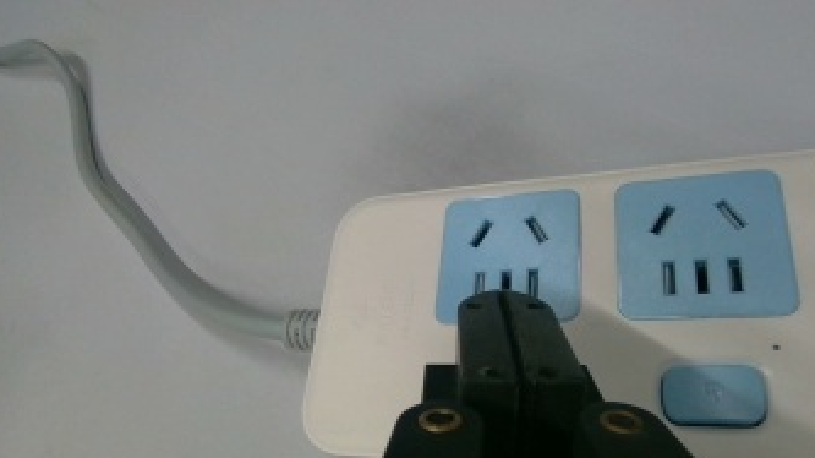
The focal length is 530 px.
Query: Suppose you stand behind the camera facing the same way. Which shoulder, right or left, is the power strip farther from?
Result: left
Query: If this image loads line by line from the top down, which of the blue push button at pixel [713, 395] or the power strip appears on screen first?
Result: the power strip
